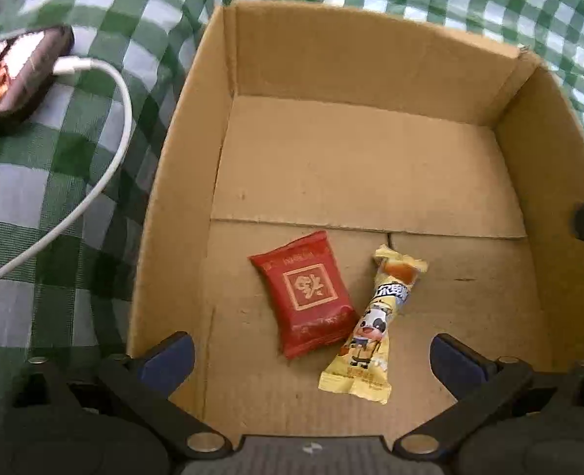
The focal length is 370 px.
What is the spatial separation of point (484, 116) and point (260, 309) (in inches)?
10.96

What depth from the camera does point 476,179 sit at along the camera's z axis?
0.292 m

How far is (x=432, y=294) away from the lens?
0.245 meters

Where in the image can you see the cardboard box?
[177, 194]

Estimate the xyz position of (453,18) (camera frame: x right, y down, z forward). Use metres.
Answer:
(0.231, -0.326, 0.428)

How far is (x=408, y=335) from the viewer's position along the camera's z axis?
0.232m

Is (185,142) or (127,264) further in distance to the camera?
(127,264)

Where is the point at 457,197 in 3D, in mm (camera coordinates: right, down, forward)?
(138, -34, 283)

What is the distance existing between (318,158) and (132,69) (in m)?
0.159

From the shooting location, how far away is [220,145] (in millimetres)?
275

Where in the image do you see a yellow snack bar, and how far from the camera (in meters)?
(373, 327), 0.203 meters

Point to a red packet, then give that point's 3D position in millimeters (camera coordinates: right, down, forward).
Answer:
[307, 300], at (10, 40, 228)

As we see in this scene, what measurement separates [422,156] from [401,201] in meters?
0.056

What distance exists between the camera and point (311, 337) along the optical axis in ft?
0.723

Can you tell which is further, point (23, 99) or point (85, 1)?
point (85, 1)

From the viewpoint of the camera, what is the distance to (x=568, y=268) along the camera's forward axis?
216 mm

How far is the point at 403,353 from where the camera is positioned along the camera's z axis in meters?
0.227

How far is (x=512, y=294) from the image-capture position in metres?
0.248

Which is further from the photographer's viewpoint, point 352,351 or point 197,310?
point 197,310

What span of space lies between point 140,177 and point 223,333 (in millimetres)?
125
